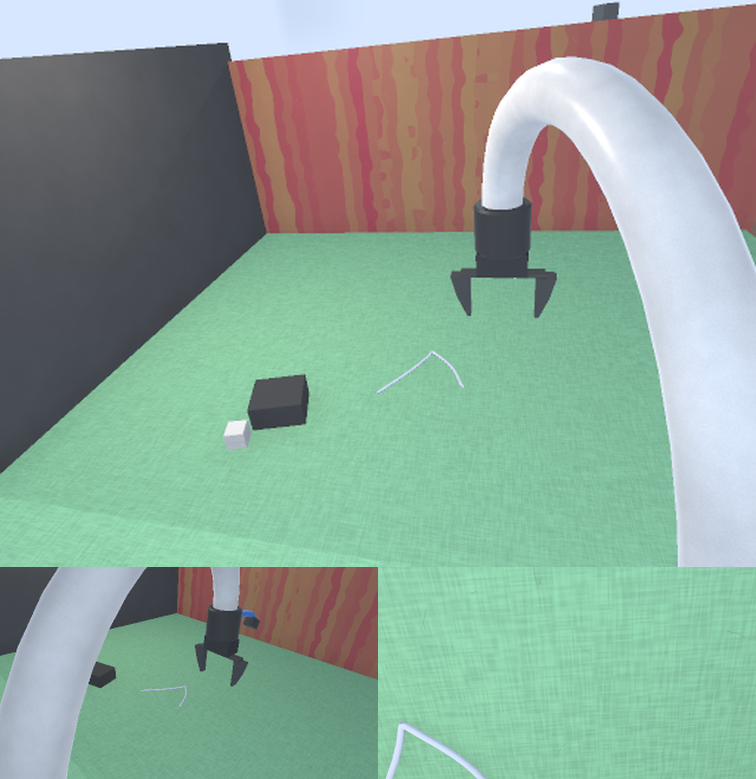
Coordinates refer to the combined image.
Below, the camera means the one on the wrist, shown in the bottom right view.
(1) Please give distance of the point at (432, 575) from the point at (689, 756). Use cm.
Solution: 18.6 cm
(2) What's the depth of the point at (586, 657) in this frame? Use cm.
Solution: 19.2 cm
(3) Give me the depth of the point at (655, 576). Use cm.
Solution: 17.5 cm
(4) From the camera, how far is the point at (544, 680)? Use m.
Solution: 0.198 m
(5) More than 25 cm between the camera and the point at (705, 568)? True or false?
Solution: False
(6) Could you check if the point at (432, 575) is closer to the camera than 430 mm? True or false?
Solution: True
